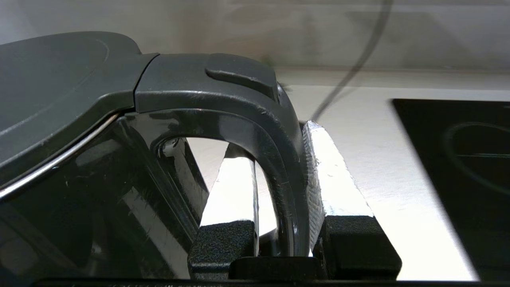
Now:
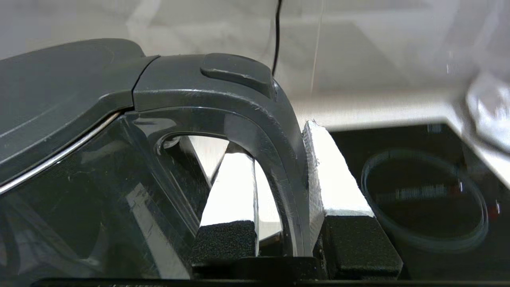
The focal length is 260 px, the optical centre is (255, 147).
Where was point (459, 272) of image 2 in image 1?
out of view
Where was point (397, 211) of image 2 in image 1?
[479, 168]
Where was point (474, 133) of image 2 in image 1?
out of view
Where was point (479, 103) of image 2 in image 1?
out of view
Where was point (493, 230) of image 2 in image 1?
out of view
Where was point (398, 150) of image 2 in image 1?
[477, 123]
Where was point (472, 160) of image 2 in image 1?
out of view
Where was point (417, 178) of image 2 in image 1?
[498, 146]
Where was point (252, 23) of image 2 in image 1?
out of view
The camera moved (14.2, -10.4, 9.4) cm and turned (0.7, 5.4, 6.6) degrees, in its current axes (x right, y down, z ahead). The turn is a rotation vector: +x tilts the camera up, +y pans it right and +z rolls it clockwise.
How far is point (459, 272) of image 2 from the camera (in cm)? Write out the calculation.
In image 1: out of view, so can't triangulate
Estimated depth ≈ 34.7 cm
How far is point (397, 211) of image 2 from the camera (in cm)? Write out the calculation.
In image 1: (479, 168)
Lens distortion: small
With the camera's turn undone = (479, 168) rotated by (-0.7, -5.4, -6.6) degrees = (441, 147)
Disparity in y = 147 - 211 = -64 px
Pixels from centre = 147 - 147 = 0 px
Depth = (focal length * move down - pixels from centre * move ahead) / disparity = (260 * (-10.4) - 0 * 9.4) / (-64) = (-2704 - 0) / (-64) = -2704 / (-64) = 42.2 cm
